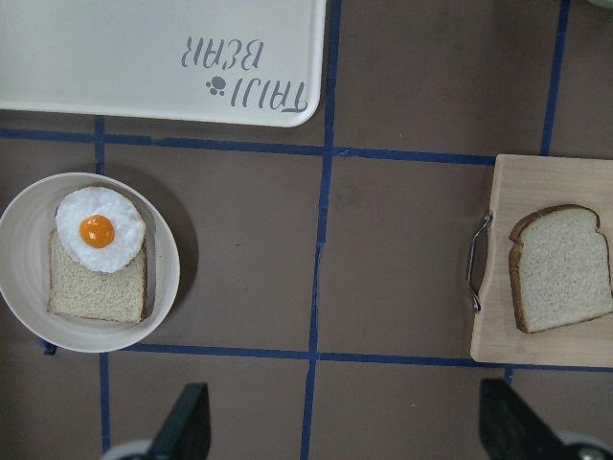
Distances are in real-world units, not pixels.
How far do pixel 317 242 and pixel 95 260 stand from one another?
0.787 feet

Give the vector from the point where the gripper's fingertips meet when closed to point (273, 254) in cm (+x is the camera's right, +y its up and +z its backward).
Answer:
(-5.5, 2.9, -34.3)

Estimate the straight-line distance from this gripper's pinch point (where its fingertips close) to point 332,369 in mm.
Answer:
387

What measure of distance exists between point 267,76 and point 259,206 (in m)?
0.139

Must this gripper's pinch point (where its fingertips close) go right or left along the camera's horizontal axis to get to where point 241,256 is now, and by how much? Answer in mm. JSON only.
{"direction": "left", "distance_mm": 91}

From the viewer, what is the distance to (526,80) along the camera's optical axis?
0.472 metres

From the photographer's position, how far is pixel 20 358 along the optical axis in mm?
523

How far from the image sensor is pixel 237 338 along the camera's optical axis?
521mm

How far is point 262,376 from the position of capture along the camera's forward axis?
1.740 ft

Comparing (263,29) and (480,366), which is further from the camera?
(480,366)

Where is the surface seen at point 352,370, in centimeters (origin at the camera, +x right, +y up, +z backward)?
(4.9, -17.2, -53.0)

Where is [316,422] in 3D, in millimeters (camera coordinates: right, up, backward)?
(5, -239, -542)

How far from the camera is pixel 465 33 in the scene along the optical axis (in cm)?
46.3

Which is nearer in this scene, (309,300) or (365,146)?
(365,146)

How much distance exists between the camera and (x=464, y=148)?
0.484 metres

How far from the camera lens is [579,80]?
0.473 meters

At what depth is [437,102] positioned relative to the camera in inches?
18.70

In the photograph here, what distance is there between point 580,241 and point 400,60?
0.278 metres

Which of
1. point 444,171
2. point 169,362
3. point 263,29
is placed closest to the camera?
point 263,29

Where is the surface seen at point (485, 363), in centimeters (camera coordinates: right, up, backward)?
(20.8, -16.4, -53.2)

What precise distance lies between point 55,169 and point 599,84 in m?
0.597

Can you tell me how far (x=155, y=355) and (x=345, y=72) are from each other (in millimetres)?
389

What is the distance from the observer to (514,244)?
1.601ft

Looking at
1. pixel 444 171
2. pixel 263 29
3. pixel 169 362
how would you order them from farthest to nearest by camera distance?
pixel 169 362 → pixel 444 171 → pixel 263 29

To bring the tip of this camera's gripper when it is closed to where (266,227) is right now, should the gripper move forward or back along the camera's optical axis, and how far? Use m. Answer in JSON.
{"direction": "forward", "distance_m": 0.338}

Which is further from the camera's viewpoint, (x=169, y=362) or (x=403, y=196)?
(x=169, y=362)

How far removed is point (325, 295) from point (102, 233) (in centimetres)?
25.1
